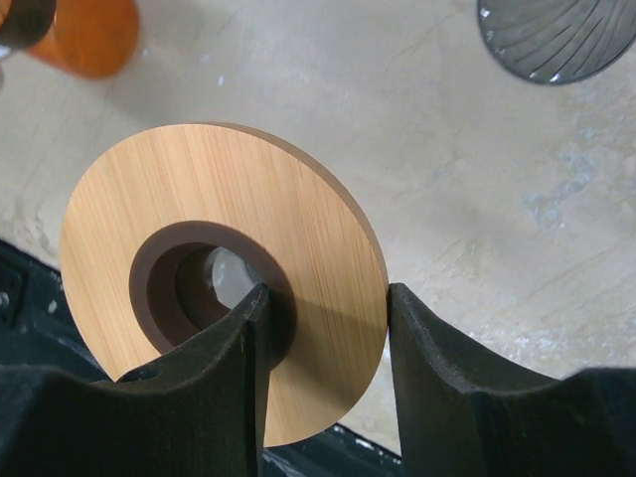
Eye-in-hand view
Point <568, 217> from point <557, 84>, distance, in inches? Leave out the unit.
3.7
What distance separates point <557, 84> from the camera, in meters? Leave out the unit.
0.294
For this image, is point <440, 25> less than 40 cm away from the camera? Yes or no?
Yes
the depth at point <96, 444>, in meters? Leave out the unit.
0.040
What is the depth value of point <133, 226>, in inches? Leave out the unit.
5.8
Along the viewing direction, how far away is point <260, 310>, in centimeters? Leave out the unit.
11.6
